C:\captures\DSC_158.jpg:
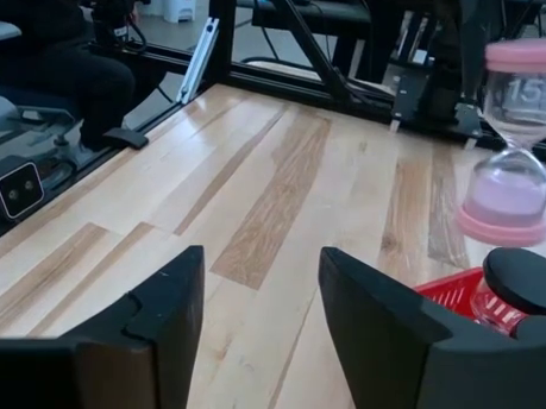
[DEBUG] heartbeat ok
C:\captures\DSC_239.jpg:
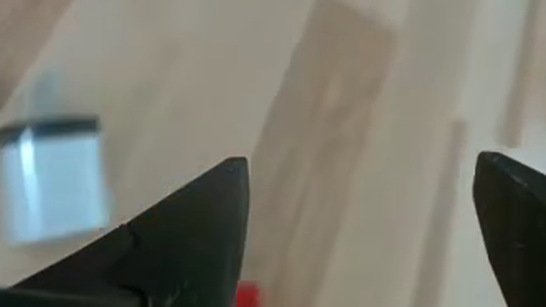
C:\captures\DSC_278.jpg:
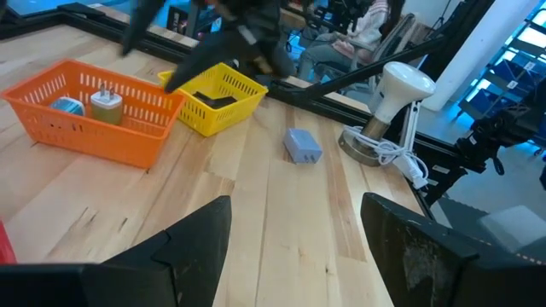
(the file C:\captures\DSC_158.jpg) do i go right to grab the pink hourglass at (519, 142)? yes
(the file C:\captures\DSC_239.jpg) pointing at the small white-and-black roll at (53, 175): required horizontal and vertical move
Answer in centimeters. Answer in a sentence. Lining up the fingers on the small white-and-black roll at (53, 175) means moving them 8.7 centimeters to the left and 2.3 centimeters down.
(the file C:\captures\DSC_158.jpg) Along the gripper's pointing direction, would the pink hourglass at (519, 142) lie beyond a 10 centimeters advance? no
